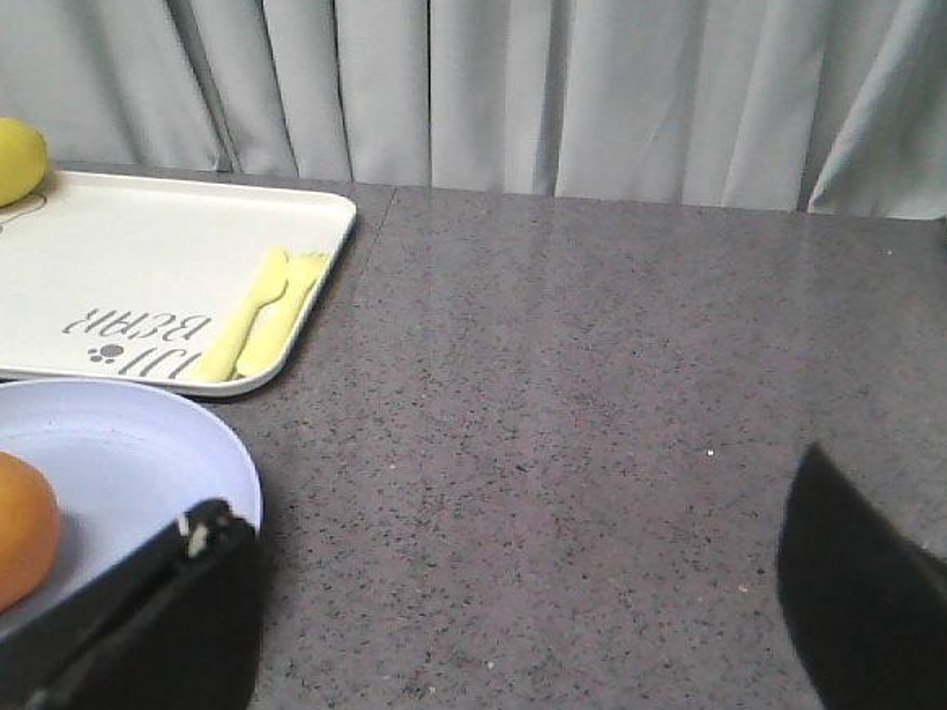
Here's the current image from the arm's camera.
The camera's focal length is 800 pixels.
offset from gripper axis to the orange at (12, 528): 0.194 meters left and 0.113 meters down
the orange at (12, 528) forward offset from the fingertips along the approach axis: 0.170 meters
